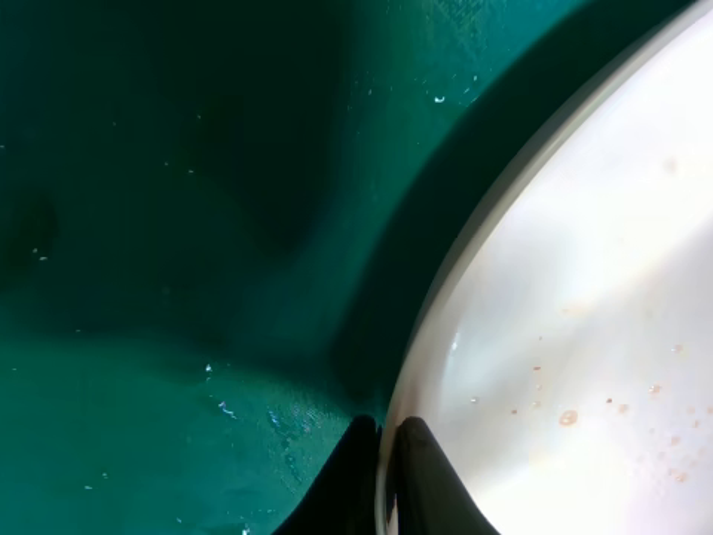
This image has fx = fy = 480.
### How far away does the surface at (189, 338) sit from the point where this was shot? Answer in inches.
3.5 in.

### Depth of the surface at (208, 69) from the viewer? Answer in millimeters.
Somewhere near 71 mm.

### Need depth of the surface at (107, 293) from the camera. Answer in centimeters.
Looks like 8.4 cm.

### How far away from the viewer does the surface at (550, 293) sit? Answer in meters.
Roughly 0.092 m.

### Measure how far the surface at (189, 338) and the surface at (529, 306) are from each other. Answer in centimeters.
~6.4 cm

